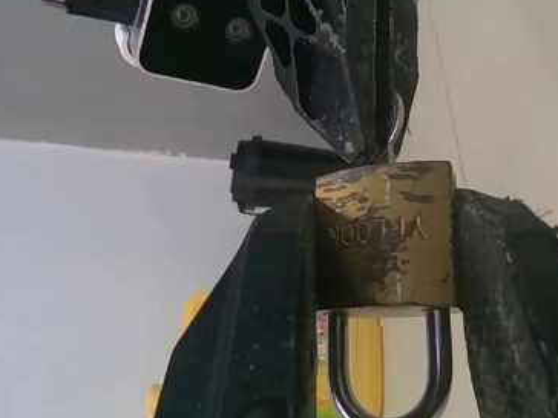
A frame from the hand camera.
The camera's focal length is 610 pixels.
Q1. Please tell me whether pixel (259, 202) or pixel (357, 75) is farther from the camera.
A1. pixel (259, 202)

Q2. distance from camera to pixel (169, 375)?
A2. 6.8 cm

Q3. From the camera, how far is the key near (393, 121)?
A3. 10.6 cm

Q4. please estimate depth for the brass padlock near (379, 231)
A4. 9.5 cm

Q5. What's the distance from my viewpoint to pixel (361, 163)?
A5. 10.3 cm

